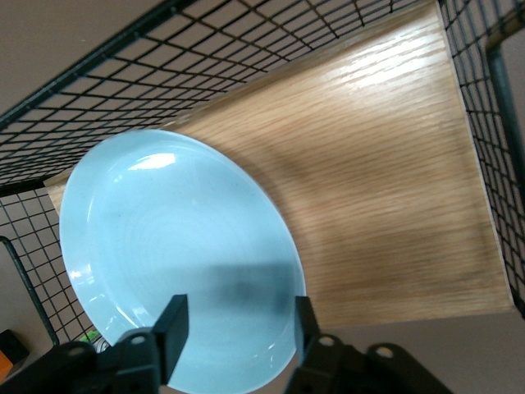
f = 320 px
How far ahead along the tool axis is the plate located at [165, 219] from the TCP?
48mm.

how much to move the arm left or right and up or down so it lines up with the plate located at [165, 219]
53mm to the left, 41mm up.

